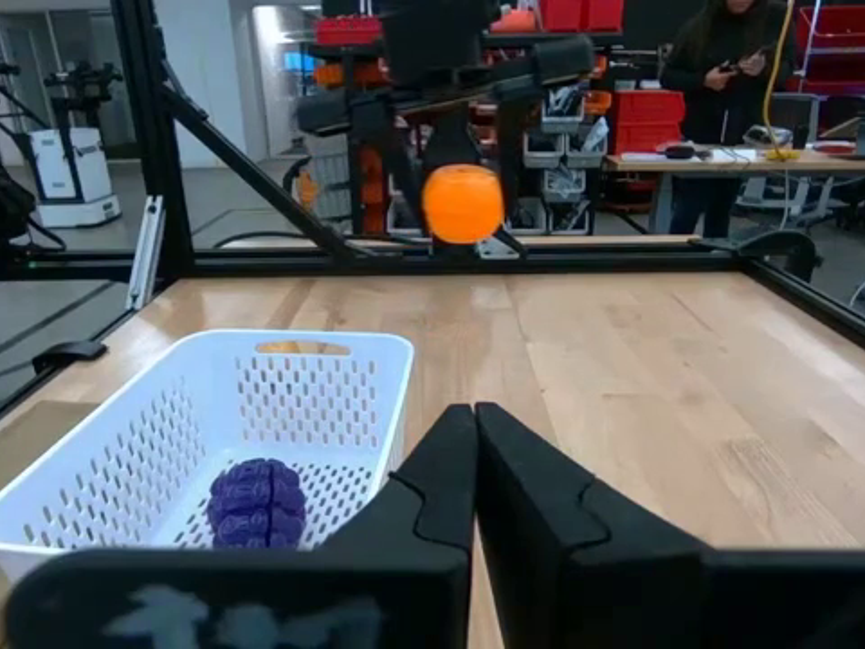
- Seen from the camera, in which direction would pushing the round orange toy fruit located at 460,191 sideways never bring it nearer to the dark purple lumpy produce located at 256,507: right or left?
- Right.
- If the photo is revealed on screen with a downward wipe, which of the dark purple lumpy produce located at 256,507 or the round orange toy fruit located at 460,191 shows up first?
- The round orange toy fruit.
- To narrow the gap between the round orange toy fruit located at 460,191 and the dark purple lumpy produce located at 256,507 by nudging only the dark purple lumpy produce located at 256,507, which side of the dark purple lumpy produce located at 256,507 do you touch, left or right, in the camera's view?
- Left.
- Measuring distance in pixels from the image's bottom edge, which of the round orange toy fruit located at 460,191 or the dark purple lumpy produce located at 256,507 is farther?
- The round orange toy fruit.
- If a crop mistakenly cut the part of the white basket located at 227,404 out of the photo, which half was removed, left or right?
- Left.
